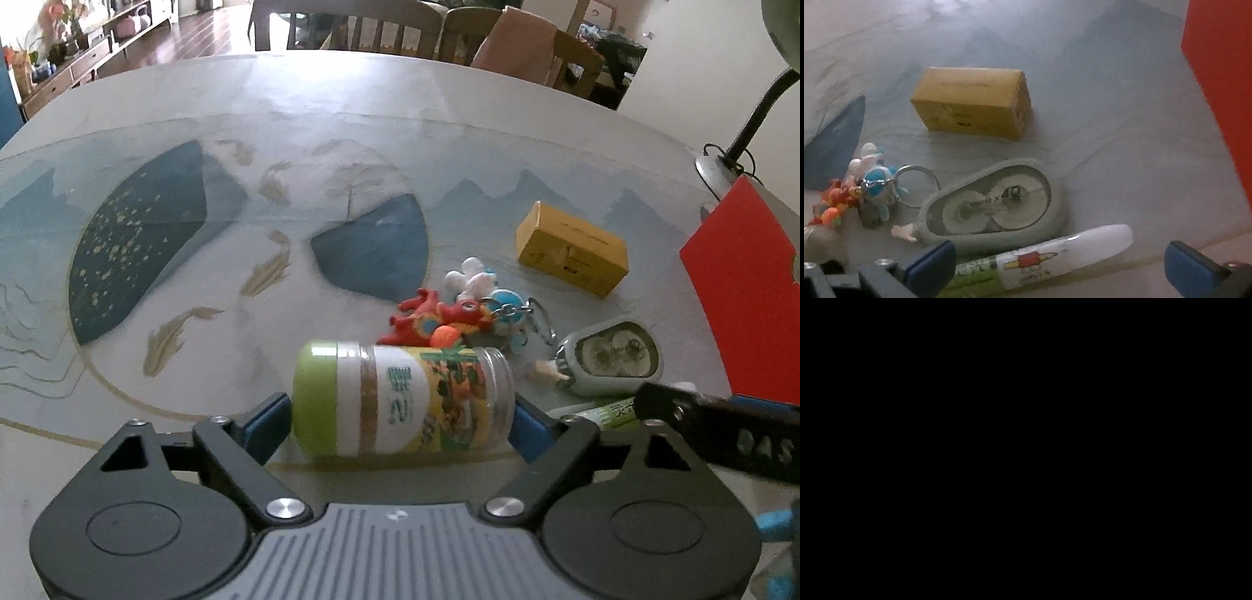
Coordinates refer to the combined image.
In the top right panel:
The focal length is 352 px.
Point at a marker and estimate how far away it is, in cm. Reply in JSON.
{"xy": [1041, 265], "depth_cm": 14.6}
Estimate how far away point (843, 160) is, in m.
0.20
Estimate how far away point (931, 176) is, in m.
0.19
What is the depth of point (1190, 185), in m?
0.17
